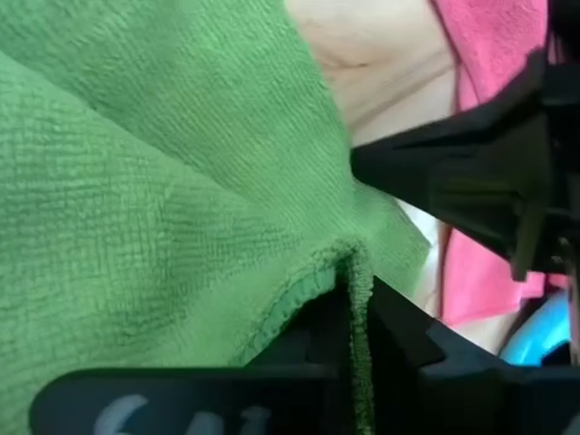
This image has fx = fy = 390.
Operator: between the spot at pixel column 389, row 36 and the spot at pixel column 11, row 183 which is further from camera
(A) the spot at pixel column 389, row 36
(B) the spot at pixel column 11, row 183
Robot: (A)
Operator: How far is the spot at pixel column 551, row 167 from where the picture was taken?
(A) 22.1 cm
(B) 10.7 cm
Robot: (B)
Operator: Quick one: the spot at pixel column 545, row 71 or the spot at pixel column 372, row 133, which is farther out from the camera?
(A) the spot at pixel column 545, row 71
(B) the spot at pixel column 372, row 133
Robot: (B)
